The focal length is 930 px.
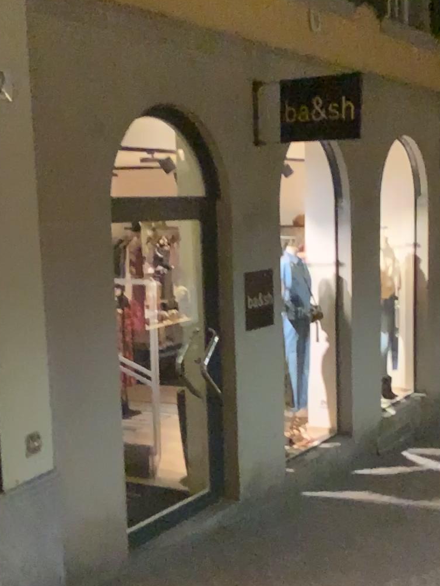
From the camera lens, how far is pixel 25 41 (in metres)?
4.45

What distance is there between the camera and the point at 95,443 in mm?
4884

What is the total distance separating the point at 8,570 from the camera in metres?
4.32

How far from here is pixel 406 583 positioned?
4810 millimetres

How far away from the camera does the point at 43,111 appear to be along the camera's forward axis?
4.61 metres

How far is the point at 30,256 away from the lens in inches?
175

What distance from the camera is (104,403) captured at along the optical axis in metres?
4.92
